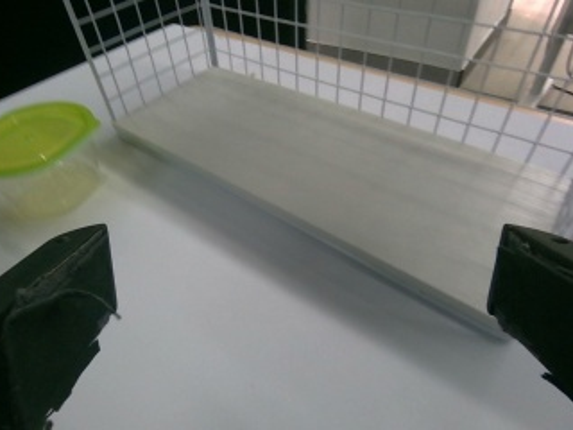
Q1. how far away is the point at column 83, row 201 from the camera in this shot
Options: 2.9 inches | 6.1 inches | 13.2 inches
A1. 13.2 inches

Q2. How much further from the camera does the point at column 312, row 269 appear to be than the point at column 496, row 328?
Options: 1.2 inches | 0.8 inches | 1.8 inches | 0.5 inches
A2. 1.8 inches

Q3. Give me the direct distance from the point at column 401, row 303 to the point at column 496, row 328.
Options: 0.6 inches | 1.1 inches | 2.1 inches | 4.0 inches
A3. 2.1 inches

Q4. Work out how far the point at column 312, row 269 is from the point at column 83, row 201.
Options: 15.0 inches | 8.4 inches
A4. 8.4 inches

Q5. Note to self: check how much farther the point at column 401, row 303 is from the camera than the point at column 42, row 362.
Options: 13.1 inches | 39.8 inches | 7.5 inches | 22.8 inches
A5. 7.5 inches

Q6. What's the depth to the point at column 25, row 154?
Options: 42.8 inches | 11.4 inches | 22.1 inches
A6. 11.4 inches

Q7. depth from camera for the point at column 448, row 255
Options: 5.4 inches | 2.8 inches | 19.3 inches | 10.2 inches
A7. 10.2 inches

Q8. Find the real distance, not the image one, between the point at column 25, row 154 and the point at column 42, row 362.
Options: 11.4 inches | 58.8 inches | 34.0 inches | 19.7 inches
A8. 11.4 inches

